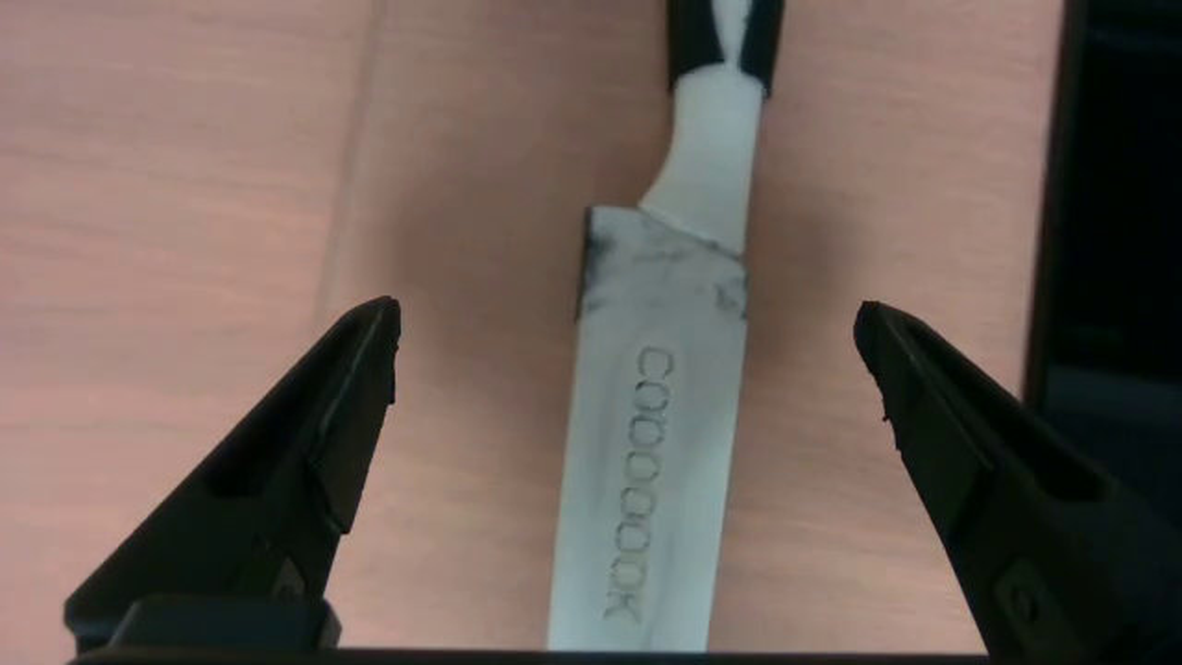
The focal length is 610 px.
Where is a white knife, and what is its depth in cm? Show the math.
Position in the image: (662, 298)
Edge pixels: (581, 315), (744, 333)
Size in pixels = √((744 - 581)² + (333 - 315)²) = 164 px
Physical size ≈ 4.7 cm
Depth = focal length × physical size / size in pixels = 610 × 4.7 / 164 = 17.5 cm
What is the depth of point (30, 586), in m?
0.18
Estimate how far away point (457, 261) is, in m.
0.19
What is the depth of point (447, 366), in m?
0.18
